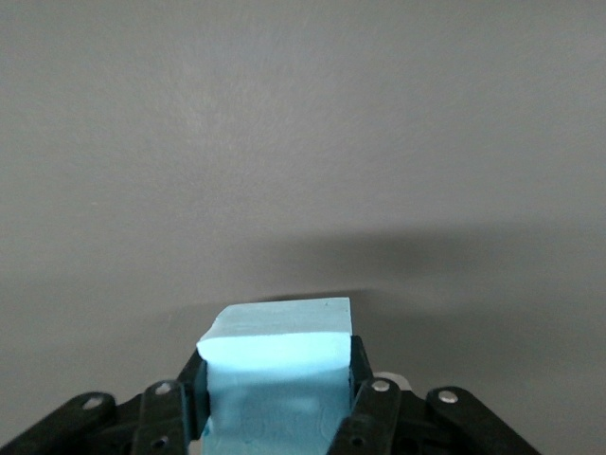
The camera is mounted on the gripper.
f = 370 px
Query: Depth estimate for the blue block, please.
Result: 13.8 cm
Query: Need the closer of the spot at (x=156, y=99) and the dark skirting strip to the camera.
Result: I don't see any dark skirting strip in this image.
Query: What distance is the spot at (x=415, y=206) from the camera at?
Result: 21.6 cm
